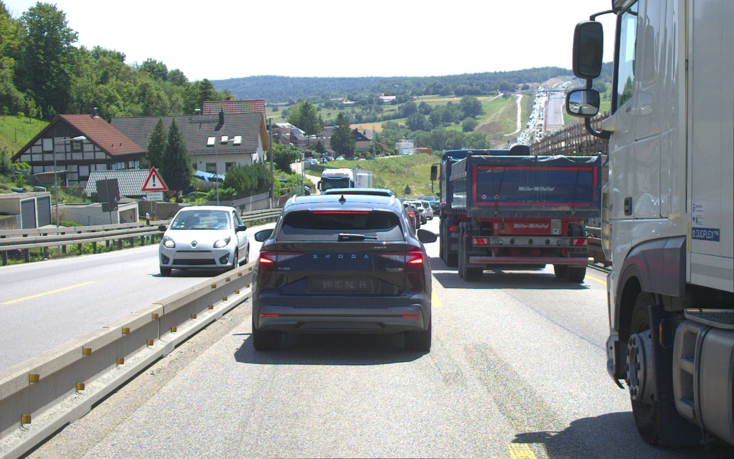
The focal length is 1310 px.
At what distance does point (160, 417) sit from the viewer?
9353 millimetres

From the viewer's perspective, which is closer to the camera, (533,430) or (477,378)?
(533,430)

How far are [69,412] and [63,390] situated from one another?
180 mm

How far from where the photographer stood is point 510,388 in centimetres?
1088

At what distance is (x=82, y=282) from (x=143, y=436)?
662 inches

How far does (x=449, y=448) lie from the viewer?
819 centimetres

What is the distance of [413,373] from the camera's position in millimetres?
11740

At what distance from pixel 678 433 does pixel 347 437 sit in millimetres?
2173

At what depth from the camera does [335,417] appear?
9331 millimetres

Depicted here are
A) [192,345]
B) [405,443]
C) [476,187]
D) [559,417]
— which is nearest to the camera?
[405,443]

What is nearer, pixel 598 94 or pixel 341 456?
pixel 341 456

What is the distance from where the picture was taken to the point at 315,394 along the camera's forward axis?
10.5 metres

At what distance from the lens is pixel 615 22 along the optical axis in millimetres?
8767

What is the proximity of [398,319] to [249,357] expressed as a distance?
1701 millimetres

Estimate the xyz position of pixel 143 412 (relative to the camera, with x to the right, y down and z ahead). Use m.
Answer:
(-1.62, 1.36, 9.60)

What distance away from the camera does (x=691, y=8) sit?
7.25 meters

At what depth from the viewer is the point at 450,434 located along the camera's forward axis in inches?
341

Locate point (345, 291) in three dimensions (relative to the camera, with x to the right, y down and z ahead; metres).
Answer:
(-0.18, 0.62, 12.29)

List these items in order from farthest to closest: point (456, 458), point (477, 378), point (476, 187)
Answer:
point (476, 187) > point (477, 378) > point (456, 458)

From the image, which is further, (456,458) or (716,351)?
(456,458)

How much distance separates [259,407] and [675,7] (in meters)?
4.32

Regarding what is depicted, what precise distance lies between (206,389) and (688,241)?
4.93 m

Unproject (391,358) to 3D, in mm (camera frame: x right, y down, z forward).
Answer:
(263, 1319, 12964)
